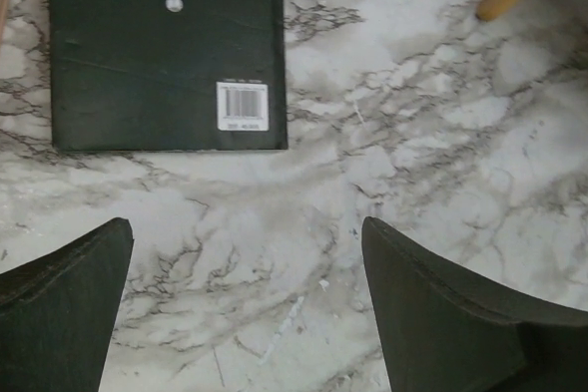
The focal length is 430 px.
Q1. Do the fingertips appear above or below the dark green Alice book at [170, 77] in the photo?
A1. below

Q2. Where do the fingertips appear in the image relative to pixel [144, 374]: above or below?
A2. above

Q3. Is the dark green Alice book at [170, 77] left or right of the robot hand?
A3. left

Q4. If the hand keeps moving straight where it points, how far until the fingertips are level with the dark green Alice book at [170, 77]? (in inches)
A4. 5.6 inches

